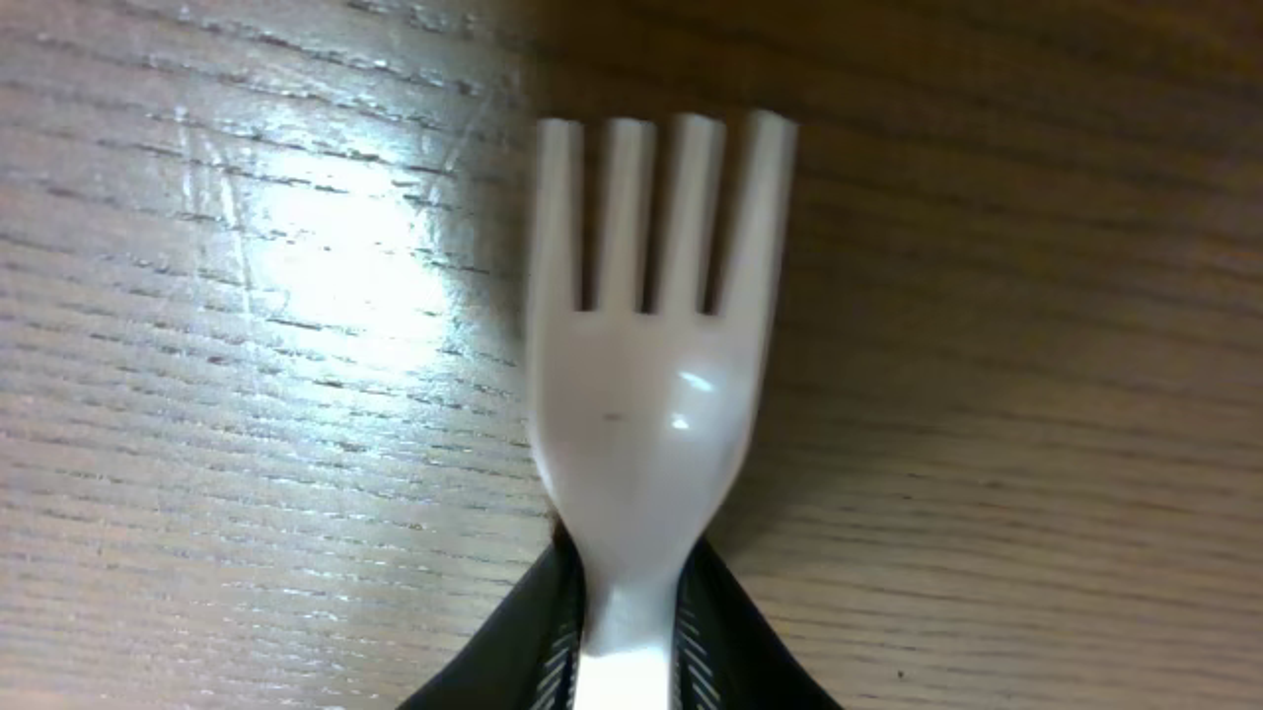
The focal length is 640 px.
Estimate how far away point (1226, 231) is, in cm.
6.5
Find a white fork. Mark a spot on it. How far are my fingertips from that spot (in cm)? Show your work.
Where the fingertips would meet: pixel (624, 587), depth: about 9.5 cm
White fork: pixel (642, 377), depth: about 7.4 cm
Forward = object depth - fingertip depth = 7.4 - 9.5 = -2.1 cm
Right of the fingertips: about 0.2 cm
Down from the fingertips: about -3.2 cm
Distance = sqrt(forward^2 + right^2 + down^2) = sqrt((-2.1)^2 + 0.2^2 + (-3.2)^2) = 3.8 cm
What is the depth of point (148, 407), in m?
0.08
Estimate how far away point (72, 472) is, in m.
0.08
